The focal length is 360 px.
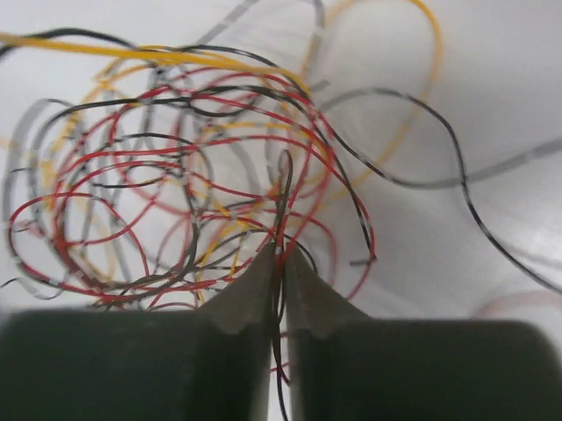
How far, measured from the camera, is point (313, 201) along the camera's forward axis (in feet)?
0.514

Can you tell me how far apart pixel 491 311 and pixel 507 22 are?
4.03 inches

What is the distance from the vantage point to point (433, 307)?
13.6 centimetres

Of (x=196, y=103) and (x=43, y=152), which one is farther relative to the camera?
(x=43, y=152)

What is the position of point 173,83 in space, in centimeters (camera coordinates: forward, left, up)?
(19.2, 5.8, 6.9)

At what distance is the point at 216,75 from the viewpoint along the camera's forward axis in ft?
0.586

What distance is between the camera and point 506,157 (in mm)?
123

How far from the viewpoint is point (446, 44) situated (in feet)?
0.428

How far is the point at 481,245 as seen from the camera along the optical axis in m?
0.127

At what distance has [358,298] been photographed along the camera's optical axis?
0.489ft

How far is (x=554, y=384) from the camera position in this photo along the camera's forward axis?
1.12 inches

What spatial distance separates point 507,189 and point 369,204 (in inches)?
1.95

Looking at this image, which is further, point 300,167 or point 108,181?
point 108,181

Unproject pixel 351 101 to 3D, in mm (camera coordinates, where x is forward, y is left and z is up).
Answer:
(148, -30, 46)

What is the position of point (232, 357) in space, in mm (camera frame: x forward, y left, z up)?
(46, 6, -19)

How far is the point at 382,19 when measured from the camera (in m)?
0.141

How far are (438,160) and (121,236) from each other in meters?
0.181

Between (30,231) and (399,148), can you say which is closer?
(399,148)

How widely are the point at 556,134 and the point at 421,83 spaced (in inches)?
1.90

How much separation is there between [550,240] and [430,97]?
0.065 m

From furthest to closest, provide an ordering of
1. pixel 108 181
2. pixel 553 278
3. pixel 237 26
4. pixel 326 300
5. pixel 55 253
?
pixel 55 253 → pixel 108 181 → pixel 237 26 → pixel 553 278 → pixel 326 300

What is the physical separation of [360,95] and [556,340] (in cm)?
11.4

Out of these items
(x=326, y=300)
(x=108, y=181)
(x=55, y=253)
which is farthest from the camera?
(x=55, y=253)
